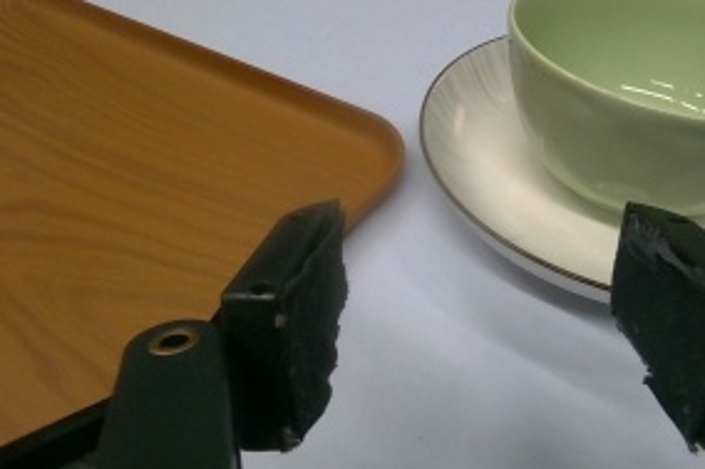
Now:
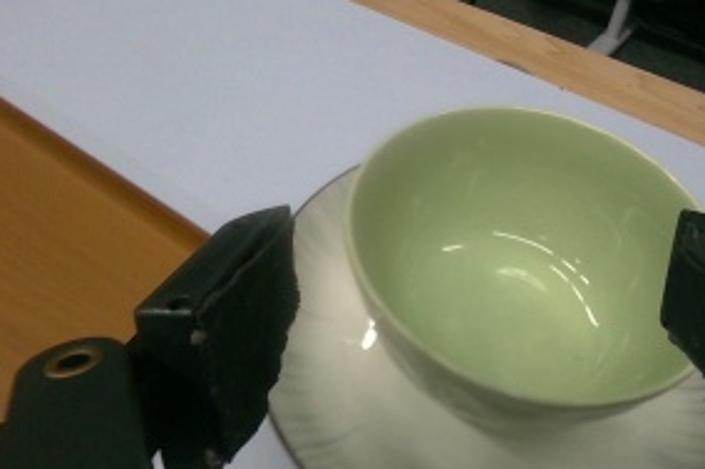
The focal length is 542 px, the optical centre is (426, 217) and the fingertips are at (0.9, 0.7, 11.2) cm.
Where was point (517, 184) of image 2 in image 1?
[641, 35]
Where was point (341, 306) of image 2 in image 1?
[489, 154]
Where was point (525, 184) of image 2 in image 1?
[647, 34]
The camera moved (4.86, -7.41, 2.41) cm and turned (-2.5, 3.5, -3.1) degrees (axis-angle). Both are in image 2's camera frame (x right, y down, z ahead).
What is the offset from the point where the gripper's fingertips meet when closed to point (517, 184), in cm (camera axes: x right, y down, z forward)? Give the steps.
In image 1: (641, 35)
Lens distortion: small
With the camera's turn undone = (641, 35) rotated by (2.5, -3.5, 3.1) degrees = (616, 24)
Parallax in y = 24 − 184 = -160 px
Pixels from centre = 24 − 217 = -193 px
Depth = (focal length × move down − pixels from centre × move ahead) ÷ parallax = (542 × (-7.41) − (-193) × 2.41) ÷ (-160) = (-4016.22 − (-465.13)) ÷ (-160) = -3551.09 ÷ (-160) = 22.2 cm
Right of the camera = (x − centre x) × depth ÷ focal length = (517 − 426) × 22.2 ÷ 542 = 3.7 cm
Down from the camera = (y − centre y) × depth ÷ focal length = (184 − 217) × 22.2 ÷ 542 = -1.4 cm
From the fingertips = (right, down, depth) − fingertips = (3.7, -1.4, 22.2) − (0.9, 0.7, 11.2) = (2.8, -2.1, 11.0) cm
Between the fingers? no
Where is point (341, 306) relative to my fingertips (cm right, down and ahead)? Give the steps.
In image 1: (489, 154)
Lens distortion: small
With the camera's turn undone = (489, 154) rotated by (2.5, -3.5, 3.1) degrees = (460, 133)
Parallax in y = 133 − 306 = -173 px
Pixels from centre = 133 − 217 = -84 px
Depth = (focal length × move down − pixels from centre × move ahead) ÷ parallax = (542 × (-7.41) − (-84) × 2.41) ÷ (-173) = (-4016.22 − (-202.44)) ÷ (-173) = -3813.78 ÷ (-173) = 22.0 cm
Right of the camera = (x − centre x) × depth ÷ focal length = (341 − 426) × 22.0 ÷ 542 = -3.5 cm
Down from the camera = (y − centre y) × depth ÷ focal length = (306 − 217) × 22.0 ÷ 542 = 3.6 cm
From the fingertips = (right, down, depth) − fingertips = (-3.5, 3.6, 22.0) − (0.9, 0.7, 11.2) = (-4.4, 2.9, 10.8) cm
Between the fingers? no
